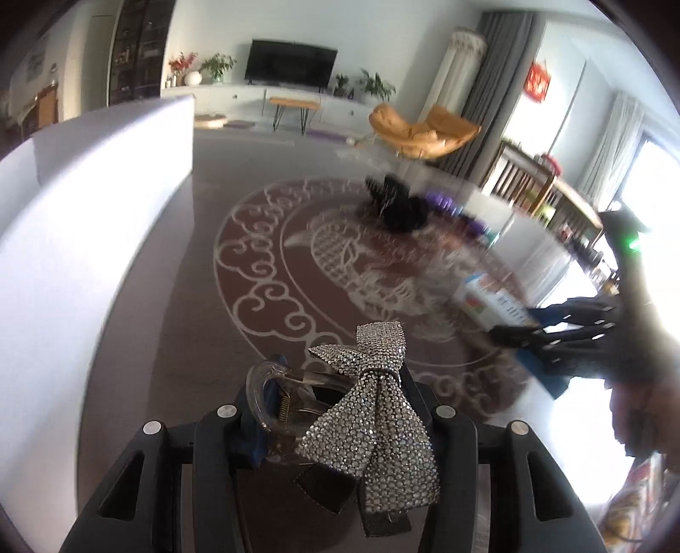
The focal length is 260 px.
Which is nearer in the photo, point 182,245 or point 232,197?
point 182,245

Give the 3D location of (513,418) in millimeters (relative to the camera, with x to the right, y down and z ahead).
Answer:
(145, 99, 158)

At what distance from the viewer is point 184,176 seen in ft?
0.843

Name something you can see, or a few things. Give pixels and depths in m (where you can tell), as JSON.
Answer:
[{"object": "rhinestone bow", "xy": [374, 409], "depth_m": 0.073}, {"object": "white box", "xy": [85, 204]}]

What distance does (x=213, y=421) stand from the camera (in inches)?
2.75

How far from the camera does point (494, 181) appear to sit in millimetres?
1971

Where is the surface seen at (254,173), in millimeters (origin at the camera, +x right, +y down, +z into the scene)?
(-100, -155, 299)

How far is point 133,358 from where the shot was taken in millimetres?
122

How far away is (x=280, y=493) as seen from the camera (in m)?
0.101

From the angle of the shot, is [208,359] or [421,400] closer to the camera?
[421,400]

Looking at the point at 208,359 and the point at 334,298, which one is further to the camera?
the point at 334,298

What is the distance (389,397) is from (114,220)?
0.193 m

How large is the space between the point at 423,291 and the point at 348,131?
8.790 ft

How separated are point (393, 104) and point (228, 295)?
2992 millimetres

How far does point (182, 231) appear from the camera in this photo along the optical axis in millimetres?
201

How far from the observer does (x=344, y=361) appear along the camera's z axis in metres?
0.100

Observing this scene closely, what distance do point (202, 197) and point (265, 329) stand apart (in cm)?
17.7

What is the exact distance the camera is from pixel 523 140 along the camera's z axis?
66.38 inches
